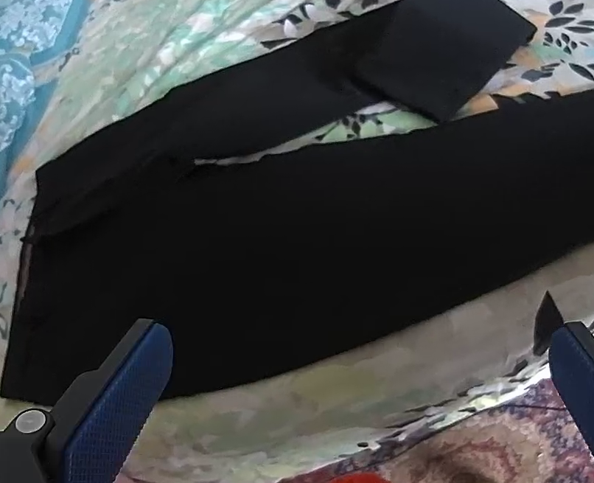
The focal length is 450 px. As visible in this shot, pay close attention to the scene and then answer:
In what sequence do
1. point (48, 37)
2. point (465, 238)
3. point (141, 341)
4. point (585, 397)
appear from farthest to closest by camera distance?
point (48, 37), point (465, 238), point (141, 341), point (585, 397)

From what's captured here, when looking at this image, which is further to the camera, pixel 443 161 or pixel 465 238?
pixel 443 161

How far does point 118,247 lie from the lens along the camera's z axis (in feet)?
1.478

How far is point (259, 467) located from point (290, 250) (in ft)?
0.663

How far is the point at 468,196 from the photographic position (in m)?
0.354

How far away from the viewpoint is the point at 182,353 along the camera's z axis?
1.203 feet

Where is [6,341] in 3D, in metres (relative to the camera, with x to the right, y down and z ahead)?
(-0.354, 0.129, 0.459)

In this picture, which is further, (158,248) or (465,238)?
(158,248)

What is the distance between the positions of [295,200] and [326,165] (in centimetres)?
4.6

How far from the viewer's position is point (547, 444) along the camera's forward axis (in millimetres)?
588

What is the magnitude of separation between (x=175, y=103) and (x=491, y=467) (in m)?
0.713

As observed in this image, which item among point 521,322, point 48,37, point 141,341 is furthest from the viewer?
point 48,37

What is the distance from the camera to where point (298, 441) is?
13.18 inches

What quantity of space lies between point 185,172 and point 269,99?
0.133 m

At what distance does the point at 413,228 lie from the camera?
35.6cm

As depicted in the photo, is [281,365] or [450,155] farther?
[450,155]

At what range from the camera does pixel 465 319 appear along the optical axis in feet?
1.023

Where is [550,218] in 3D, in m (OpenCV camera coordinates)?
(0.197, -0.014, 0.315)

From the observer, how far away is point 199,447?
341mm

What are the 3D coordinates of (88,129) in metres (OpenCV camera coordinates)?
(-0.323, -0.160, 0.627)

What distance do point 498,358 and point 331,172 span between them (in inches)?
8.68

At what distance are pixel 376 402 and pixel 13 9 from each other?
1.166 meters

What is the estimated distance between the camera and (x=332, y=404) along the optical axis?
322mm
